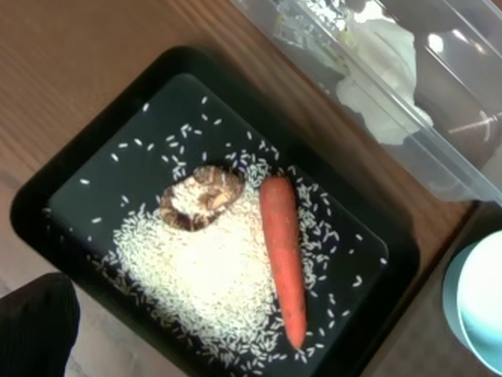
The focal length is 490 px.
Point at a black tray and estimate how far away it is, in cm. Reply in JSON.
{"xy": [187, 89], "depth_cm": 41.9}
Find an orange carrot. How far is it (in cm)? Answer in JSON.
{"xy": [278, 199], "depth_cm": 39.1}
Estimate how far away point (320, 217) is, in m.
0.42
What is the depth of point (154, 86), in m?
0.41
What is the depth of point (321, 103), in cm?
45.5
